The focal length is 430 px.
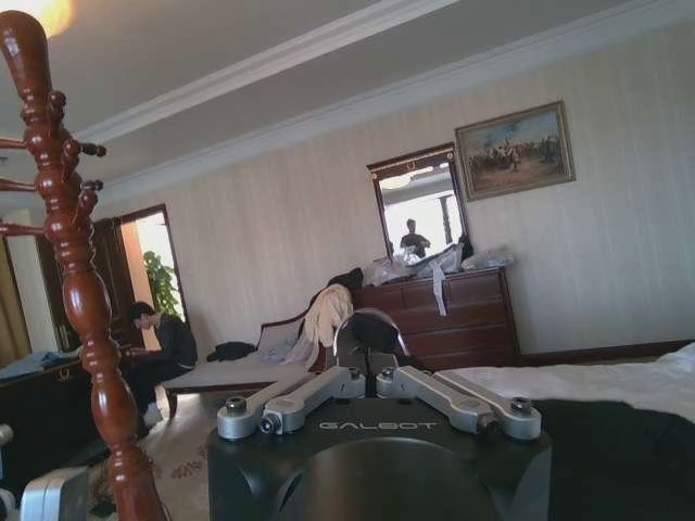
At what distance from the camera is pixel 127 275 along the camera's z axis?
5.101 meters

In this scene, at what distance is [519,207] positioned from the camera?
3.386 meters

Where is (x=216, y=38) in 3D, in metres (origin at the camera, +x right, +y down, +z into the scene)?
(-0.778, -1.400, 2.614)

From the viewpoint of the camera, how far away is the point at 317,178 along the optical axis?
4.003 meters

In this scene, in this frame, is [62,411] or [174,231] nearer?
[62,411]

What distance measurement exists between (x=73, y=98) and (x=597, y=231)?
3964mm

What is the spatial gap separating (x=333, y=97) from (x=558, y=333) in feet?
8.851

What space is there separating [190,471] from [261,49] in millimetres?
2836

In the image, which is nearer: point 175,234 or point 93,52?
point 93,52

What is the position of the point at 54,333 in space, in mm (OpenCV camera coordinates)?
(-3006, 729, 4409)

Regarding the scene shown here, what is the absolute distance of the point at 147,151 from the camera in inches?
159.60

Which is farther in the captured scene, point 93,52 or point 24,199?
point 24,199

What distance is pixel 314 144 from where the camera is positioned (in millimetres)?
3980

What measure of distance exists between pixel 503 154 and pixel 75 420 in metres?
3.876

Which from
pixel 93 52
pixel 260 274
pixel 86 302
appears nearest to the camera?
pixel 86 302

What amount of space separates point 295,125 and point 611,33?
2.610 m

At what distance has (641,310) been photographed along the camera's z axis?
3.144 meters

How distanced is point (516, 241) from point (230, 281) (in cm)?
281.1

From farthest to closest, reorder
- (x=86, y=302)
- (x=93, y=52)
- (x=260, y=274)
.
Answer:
(x=260, y=274)
(x=93, y=52)
(x=86, y=302)

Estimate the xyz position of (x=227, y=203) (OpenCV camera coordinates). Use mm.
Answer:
(-1190, -629, 4407)

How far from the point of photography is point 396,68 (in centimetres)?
330.9

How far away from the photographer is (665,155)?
300.1 centimetres

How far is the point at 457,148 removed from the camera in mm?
3498
